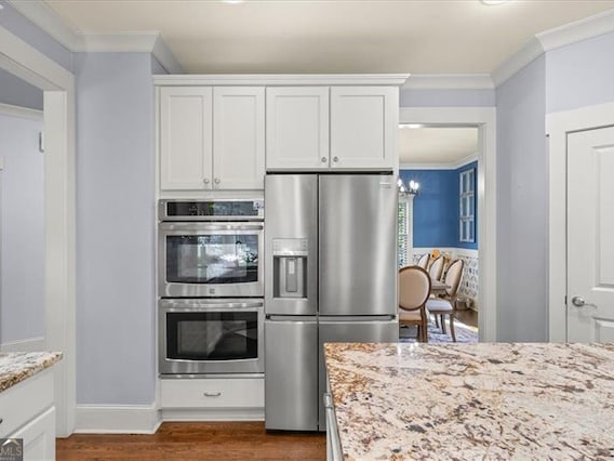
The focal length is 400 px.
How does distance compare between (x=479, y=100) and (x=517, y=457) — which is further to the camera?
(x=479, y=100)

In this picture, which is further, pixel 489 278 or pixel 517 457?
pixel 489 278

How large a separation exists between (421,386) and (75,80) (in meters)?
2.74

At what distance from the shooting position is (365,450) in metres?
0.83

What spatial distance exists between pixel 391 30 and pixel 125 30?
5.48ft

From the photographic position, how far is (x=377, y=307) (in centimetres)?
262

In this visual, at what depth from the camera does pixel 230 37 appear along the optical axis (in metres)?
2.60

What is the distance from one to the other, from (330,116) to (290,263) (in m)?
1.02

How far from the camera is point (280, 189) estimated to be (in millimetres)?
2596

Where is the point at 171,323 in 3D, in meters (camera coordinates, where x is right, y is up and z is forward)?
(-0.91, -0.62, 2.68)

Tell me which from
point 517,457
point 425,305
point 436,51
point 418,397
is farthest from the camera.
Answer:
point 425,305

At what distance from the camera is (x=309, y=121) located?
2.71 metres

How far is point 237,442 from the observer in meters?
2.53

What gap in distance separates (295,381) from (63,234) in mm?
1751

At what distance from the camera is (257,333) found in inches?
106

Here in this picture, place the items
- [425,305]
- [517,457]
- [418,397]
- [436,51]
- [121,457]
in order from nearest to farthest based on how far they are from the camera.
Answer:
[517,457] → [418,397] → [121,457] → [436,51] → [425,305]

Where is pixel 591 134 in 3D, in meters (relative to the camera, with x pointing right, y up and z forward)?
(1.72, 0.58, 2.46)

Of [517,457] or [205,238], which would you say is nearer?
[517,457]

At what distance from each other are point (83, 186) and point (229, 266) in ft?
3.57

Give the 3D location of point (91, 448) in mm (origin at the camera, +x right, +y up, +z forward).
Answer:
(-1312, -1324, 2431)

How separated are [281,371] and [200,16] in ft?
7.31

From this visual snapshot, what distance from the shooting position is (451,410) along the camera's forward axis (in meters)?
1.01

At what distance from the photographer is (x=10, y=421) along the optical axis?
130 cm
